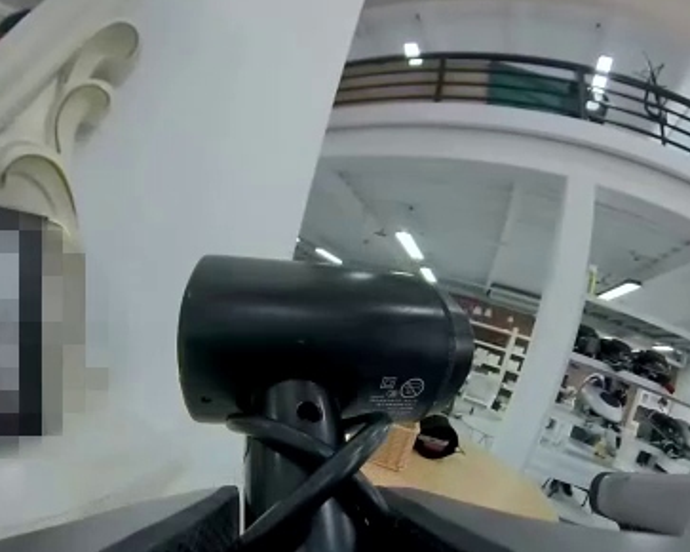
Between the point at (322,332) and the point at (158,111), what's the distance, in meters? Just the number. 0.306
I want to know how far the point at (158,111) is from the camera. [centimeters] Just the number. 25.6
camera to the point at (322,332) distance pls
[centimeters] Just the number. 10.9
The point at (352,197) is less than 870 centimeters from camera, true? Yes.
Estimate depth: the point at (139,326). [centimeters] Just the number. 26.4
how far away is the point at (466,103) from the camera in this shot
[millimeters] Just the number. 2240
